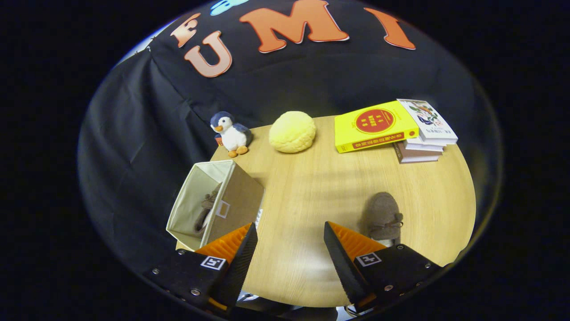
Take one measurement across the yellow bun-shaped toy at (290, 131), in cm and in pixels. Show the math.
Physical size ≈ 15.3 cm
Opposite edges: (269, 131), (315, 131)
Size in the image = 315 − 269 = 46 px
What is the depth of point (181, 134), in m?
0.794
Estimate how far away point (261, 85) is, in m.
0.585
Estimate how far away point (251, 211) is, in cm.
38.5
